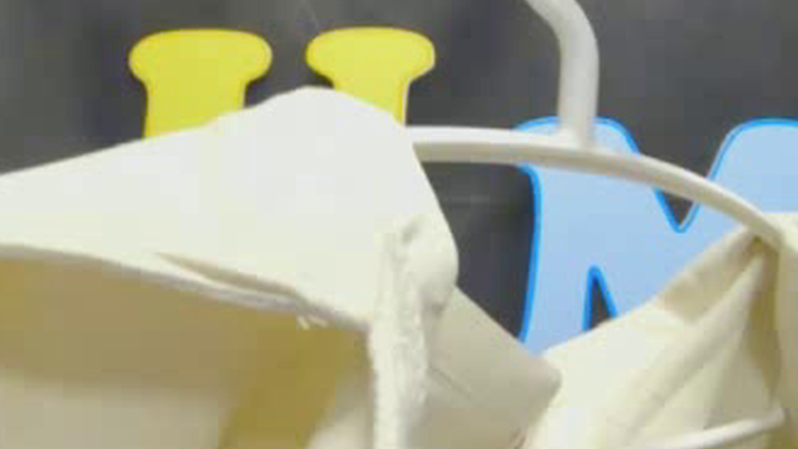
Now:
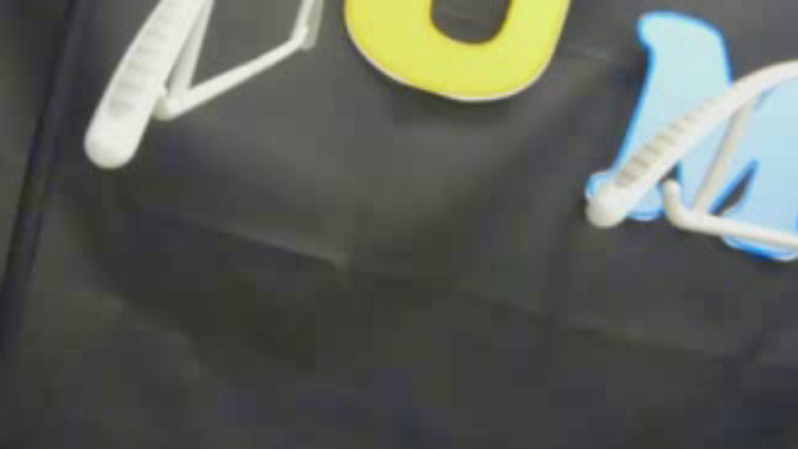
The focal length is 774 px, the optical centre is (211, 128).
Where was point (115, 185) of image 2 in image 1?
out of view
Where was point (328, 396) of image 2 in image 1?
out of view
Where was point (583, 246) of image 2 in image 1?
hidden
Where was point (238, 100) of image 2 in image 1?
hidden
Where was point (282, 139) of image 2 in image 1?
hidden
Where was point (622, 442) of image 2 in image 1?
out of view
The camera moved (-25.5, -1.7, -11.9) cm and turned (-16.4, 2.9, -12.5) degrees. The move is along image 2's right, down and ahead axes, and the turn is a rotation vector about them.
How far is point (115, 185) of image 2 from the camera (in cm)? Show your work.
In image 1: out of view, so can't triangulate
Depth by eye ≈ 98.0 cm
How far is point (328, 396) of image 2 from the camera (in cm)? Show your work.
In image 1: out of view, so can't triangulate
Depth by eye ≈ 97.5 cm
